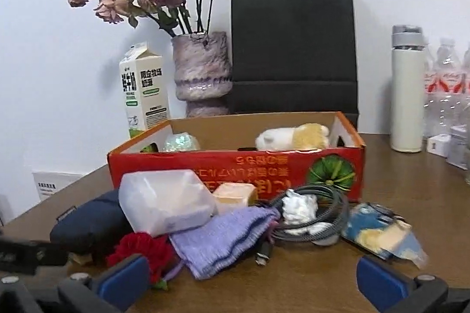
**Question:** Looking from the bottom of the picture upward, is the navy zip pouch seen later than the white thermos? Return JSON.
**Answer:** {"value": "no"}

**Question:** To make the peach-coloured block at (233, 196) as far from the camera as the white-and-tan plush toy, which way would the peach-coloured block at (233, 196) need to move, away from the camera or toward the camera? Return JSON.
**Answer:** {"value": "away from the camera"}

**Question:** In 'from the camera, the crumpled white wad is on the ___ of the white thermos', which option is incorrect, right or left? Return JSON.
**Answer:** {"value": "right"}

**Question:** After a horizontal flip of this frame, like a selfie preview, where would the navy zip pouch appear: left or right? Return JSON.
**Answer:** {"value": "right"}

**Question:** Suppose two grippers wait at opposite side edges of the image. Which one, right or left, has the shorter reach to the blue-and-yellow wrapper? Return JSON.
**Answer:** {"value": "right"}

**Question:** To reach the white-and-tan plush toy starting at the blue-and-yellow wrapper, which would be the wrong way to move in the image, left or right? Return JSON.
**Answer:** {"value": "right"}

